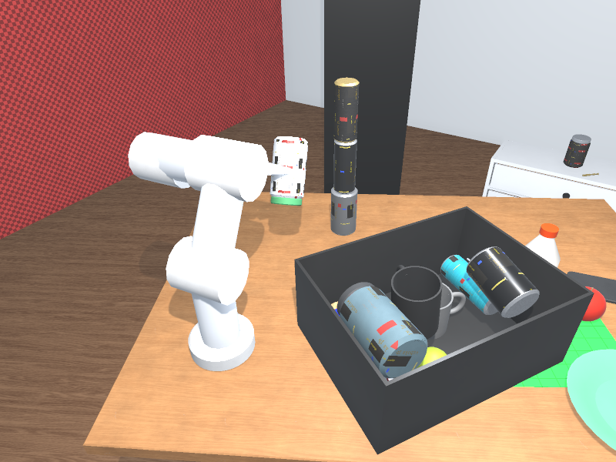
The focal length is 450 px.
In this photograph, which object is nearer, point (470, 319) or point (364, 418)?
point (364, 418)

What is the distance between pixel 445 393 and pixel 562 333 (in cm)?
24.4

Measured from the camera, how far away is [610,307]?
935mm

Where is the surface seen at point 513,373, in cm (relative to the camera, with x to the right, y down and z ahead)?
(34.5, 23.9, 75.4)

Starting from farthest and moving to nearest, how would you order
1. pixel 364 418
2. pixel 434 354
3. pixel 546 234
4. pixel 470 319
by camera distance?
1. pixel 470 319
2. pixel 546 234
3. pixel 434 354
4. pixel 364 418

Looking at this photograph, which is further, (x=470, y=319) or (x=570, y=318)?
(x=470, y=319)

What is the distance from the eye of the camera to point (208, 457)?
0.707m

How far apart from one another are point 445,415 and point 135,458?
52.31 inches

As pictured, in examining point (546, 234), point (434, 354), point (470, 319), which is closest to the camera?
point (434, 354)

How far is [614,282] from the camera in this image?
98.6 cm

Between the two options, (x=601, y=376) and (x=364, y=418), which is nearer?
(x=364, y=418)

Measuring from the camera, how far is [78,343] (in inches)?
81.02

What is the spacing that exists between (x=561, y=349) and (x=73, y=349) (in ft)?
6.497

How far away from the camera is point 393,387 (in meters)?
0.604

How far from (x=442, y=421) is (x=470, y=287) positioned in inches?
10.16

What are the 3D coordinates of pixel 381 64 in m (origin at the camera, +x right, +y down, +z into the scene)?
(0.404, -0.916, 2.468)

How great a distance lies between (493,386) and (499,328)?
173 mm

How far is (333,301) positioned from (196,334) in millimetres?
277

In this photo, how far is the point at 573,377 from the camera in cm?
77.2

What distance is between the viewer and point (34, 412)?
1774 mm

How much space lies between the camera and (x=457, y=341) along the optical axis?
0.866m

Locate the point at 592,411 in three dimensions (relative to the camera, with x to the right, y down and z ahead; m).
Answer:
(0.464, 0.294, 0.732)

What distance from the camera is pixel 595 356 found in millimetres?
808
